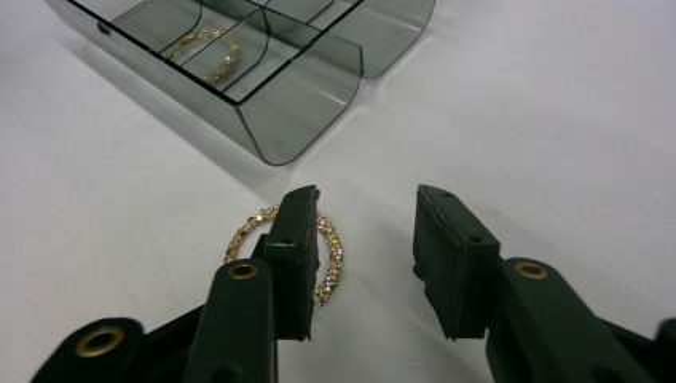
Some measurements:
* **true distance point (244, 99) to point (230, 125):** 0.024 metres
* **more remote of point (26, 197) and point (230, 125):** point (26, 197)
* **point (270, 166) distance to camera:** 0.149 metres
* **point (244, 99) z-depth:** 0.106 metres
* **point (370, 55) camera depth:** 0.151 metres
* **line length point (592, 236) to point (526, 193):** 0.025 metres
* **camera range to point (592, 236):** 0.117 metres
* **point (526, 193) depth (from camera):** 0.128 metres
